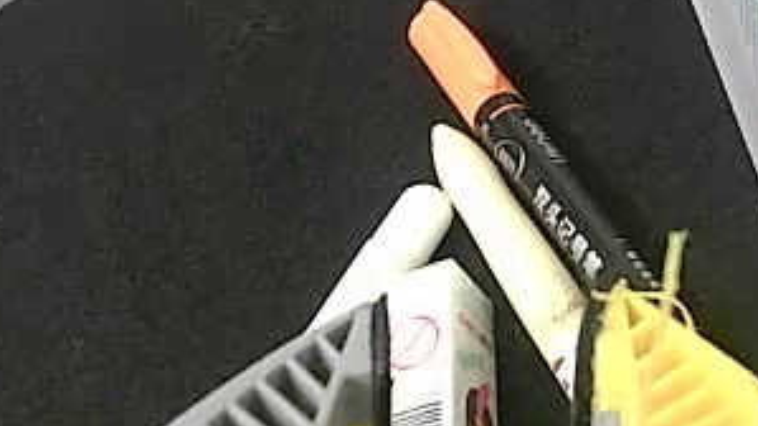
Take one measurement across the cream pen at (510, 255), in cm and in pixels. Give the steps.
True span ≈ 1.1 cm
Opposite edges: (489, 269), (543, 236)
Span in pixels = √((543 - 489)² + (269 - 236)²) = 63 px
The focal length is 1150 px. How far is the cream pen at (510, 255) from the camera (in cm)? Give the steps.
Distance from the camera = focal length × true span / span in pixels = 1150 × 1.1 / 63 = 20.1 cm
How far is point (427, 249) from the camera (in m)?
0.212
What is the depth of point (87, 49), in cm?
35.0
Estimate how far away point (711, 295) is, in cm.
19.1
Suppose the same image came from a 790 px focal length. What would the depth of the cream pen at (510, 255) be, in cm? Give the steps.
Distance from the camera = focal length × true span / span in pixels = 790 × 1.1 / 63 = 13.8 cm
